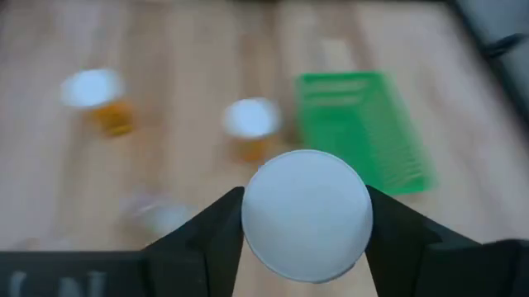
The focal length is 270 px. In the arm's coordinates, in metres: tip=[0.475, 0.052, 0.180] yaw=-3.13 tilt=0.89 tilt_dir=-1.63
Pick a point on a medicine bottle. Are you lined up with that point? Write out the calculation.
Medicine bottle: pixel (306, 216)
Where the gripper would land, going straight down: (293, 196)
Error right in the picture ≈ 0.000 m
Error up in the picture ≈ -0.014 m
Picture right, in the arm's axes = (cos(yaw), sin(yaw)) = (cos(-3.13), sin(-3.13)) = (-1.000, -0.012)
Picture up, in the arm's axes = (-sin(yaw), cos(yaw)) = (0.012, -1.000)
Move = error right × picture right + error up × picture up = 0.000 × (-1.000, -0.012) + (-0.014) × (0.012, -1.000) = (0.000, 0.014) m
Goal = tip + move = (0.475, 0.052) + (0.000, 0.014) = (0.475, 0.066) m
Distance to move = √(0.000² + 0.014²) = 0.014 m
Lined up (within 0.02 m)? 0.014 < 0.02, so yes
